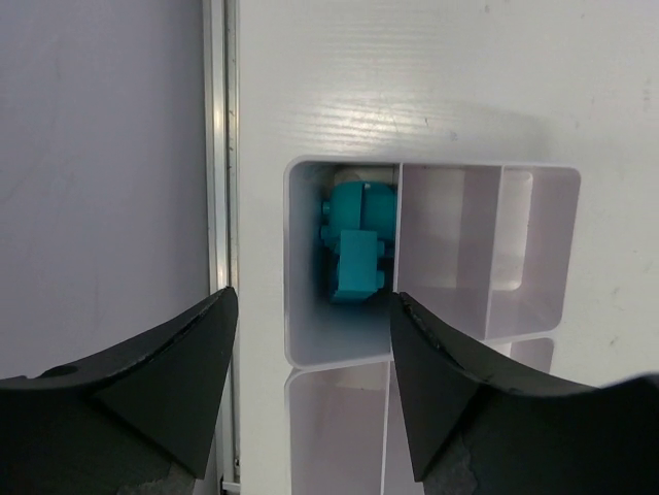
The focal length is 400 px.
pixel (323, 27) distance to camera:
27.6 cm.
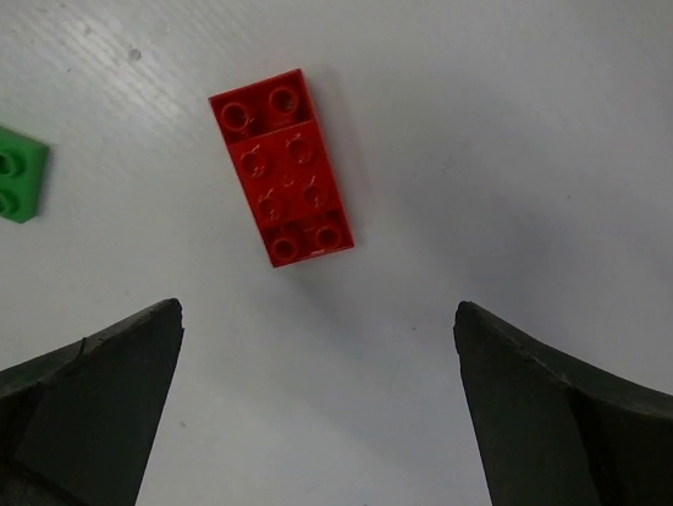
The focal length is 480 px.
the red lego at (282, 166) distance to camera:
16.2 cm.
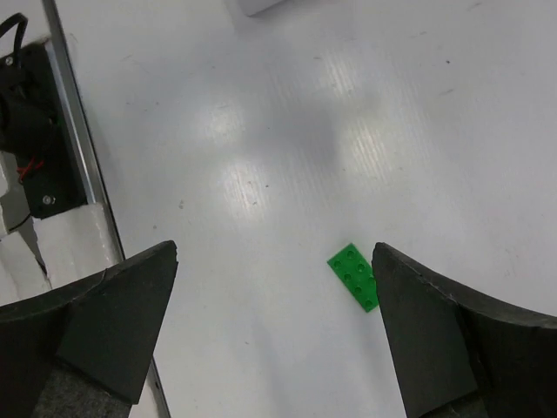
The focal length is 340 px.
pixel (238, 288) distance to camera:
36.5 cm.
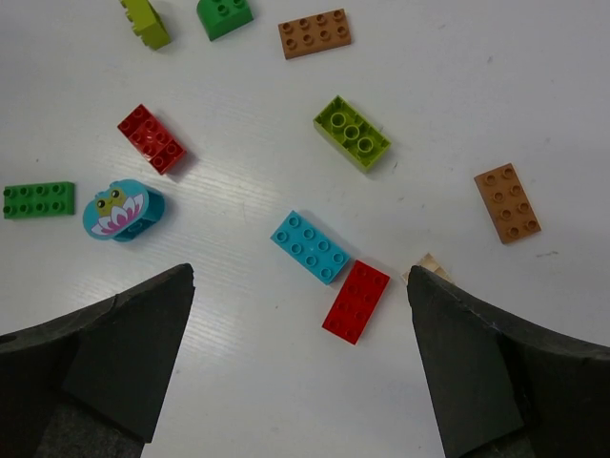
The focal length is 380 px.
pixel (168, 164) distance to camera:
33.3 cm.
